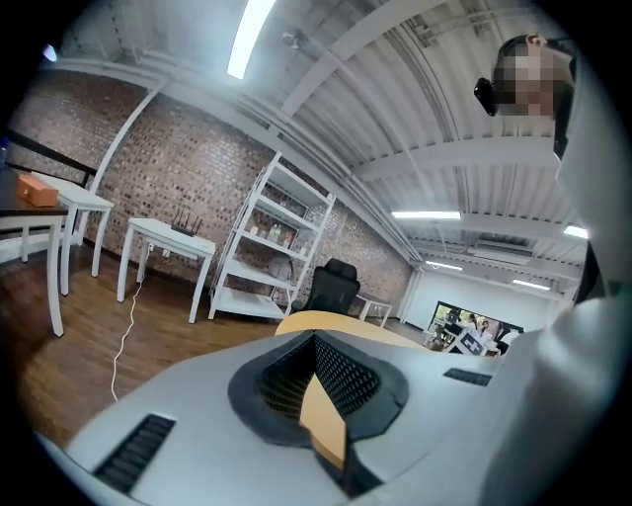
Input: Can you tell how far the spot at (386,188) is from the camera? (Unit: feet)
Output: Its depth is about 9.1 ft.
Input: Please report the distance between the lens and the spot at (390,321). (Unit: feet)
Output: 15.0 ft or so.
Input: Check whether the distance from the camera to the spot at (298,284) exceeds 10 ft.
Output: no
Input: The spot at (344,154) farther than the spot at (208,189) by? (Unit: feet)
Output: Depth difference is 2.4 ft.
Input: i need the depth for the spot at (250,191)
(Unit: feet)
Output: 6.1 ft, roughly.
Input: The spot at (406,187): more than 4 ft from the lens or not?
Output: yes
